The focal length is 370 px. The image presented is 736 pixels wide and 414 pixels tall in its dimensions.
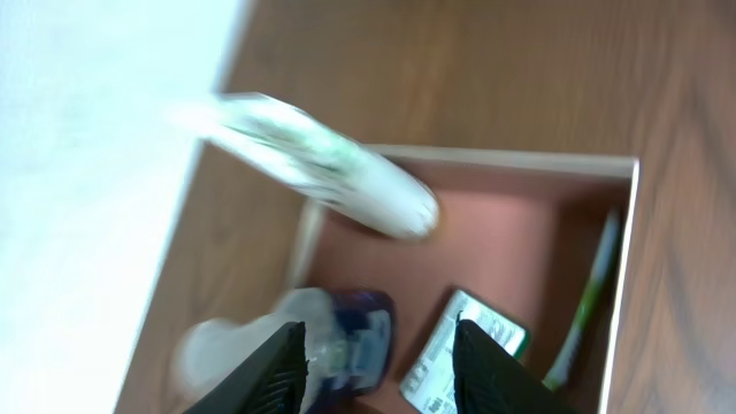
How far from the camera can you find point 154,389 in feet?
1.469

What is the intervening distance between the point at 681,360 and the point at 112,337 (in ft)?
1.851

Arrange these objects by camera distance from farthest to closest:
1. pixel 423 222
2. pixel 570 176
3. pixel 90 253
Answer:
pixel 90 253 > pixel 423 222 > pixel 570 176

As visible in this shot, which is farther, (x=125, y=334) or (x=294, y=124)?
(x=125, y=334)

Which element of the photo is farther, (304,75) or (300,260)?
(304,75)

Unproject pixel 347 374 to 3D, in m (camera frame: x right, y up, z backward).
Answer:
(-0.015, -0.110, -0.245)

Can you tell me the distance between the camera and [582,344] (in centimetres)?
24.2

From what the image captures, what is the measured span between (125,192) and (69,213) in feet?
0.199

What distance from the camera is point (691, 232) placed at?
230 mm

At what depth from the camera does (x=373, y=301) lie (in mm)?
284

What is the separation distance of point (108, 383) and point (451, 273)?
0.460 metres

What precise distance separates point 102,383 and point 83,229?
0.198m

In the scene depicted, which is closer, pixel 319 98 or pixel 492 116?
pixel 492 116

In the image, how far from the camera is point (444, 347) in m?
0.259

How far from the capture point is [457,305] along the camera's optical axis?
0.263m

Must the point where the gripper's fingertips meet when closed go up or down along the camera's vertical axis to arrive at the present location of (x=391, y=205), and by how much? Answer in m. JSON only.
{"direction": "up", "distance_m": 0.035}

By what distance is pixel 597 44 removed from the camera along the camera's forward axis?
28.8 centimetres

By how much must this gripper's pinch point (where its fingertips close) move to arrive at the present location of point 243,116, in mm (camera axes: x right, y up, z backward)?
(-51, 71, -57)

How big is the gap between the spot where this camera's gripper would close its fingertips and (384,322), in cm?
19.8

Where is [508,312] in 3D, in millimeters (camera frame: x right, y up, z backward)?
(100, -76, -270)

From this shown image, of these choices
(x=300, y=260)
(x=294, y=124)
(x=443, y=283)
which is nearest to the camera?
(x=294, y=124)

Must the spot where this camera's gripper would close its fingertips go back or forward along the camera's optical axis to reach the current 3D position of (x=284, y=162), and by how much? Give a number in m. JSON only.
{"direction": "forward", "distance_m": 0.087}

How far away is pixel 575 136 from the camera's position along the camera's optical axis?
0.915ft

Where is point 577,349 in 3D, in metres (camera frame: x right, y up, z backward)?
(0.136, -0.093, -0.243)

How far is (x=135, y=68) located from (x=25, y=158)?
5.93 inches

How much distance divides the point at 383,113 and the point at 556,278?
0.221 meters

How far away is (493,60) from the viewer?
0.331 m
